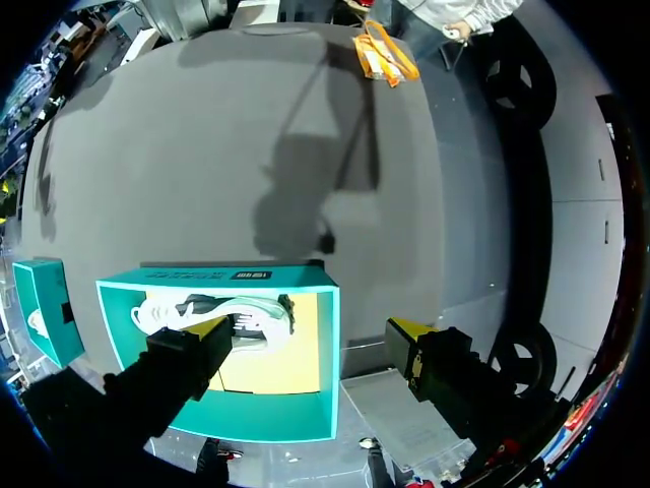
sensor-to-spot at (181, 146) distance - 333 mm
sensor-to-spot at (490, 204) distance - 1315 mm
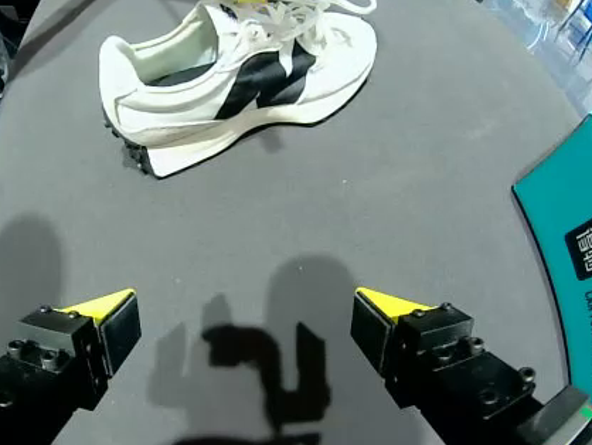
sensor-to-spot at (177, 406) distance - 191 mm
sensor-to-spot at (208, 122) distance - 223 mm
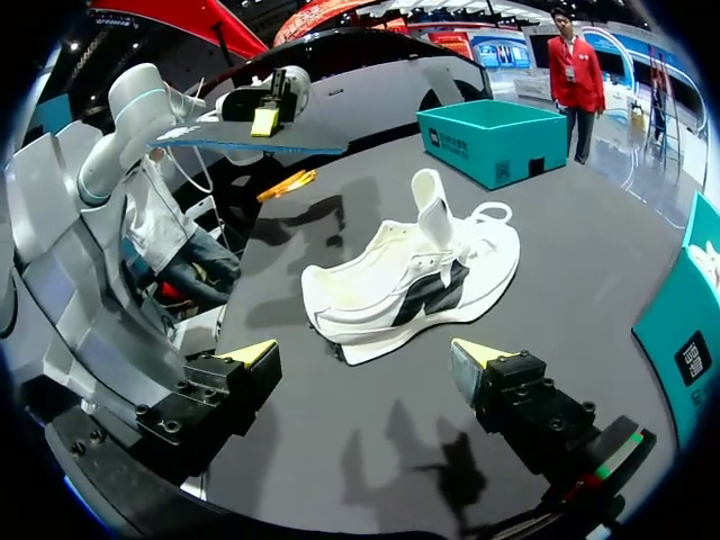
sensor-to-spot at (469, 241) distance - 248 mm
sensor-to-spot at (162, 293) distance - 1366 mm
